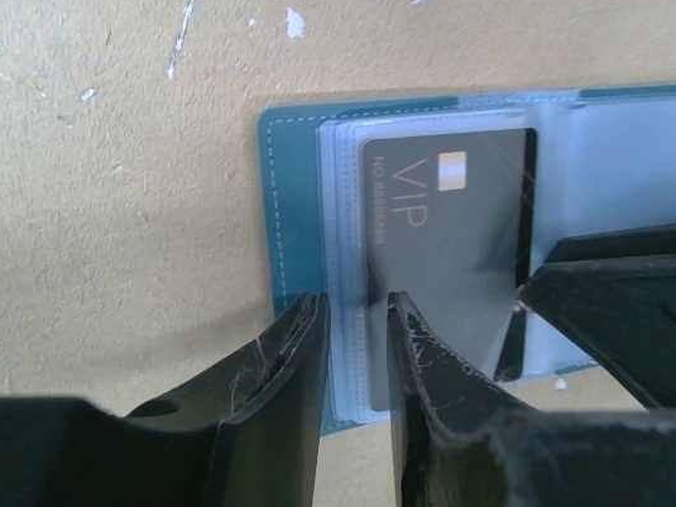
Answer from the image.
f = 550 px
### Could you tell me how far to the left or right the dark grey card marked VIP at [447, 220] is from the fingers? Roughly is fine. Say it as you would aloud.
Three centimetres to the right

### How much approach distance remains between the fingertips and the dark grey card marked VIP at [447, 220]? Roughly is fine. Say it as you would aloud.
Three centimetres

